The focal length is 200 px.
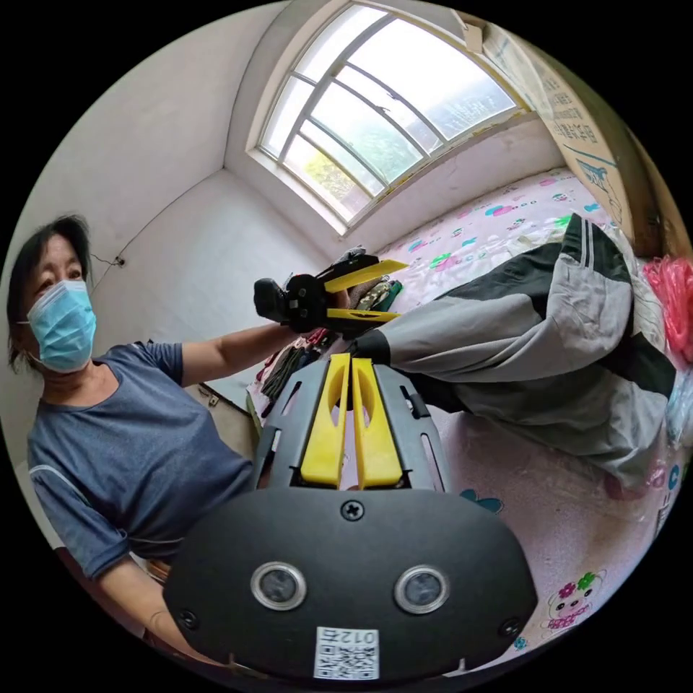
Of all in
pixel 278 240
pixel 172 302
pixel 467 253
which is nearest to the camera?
pixel 467 253

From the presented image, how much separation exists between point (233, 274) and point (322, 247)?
1.462 m

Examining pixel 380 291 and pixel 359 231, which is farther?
pixel 359 231

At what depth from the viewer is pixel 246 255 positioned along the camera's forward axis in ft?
8.058

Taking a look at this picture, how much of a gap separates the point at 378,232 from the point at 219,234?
221.4 centimetres

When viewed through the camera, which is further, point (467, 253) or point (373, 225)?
point (373, 225)

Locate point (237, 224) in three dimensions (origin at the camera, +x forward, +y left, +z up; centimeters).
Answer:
(235.4, 161.7, 186.4)

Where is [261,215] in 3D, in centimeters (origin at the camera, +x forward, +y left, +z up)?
(253.7, 133.8, 211.2)

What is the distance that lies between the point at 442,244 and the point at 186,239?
10.113ft

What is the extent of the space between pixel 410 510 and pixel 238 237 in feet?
10.808

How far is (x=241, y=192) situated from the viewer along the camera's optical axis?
2.322 m

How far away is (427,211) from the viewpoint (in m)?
1.681

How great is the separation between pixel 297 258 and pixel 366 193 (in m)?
1.391

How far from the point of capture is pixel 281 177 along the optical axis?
212.6 cm

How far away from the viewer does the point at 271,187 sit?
2.293 m

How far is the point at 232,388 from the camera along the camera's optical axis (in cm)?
247.8

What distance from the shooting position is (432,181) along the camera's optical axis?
4.514ft

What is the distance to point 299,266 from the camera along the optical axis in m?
2.882

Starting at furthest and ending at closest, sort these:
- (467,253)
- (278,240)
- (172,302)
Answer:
1. (278,240)
2. (172,302)
3. (467,253)

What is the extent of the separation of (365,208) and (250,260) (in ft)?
5.678

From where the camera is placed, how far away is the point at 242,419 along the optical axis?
98.45 inches

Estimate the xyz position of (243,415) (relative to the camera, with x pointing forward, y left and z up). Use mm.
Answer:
(2528, 1463, -881)
